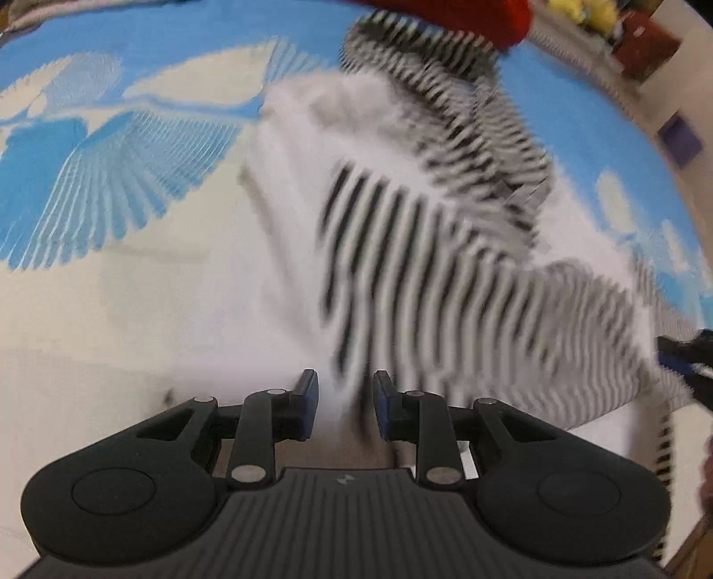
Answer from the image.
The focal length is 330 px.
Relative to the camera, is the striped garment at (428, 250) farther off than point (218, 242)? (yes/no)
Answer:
yes
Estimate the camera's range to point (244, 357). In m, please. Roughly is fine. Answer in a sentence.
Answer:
I'd estimate 0.17 meters.
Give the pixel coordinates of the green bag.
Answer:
The camera can't see the green bag from here.
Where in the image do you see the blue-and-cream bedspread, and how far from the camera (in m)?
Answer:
(112, 169), 0.19 meters
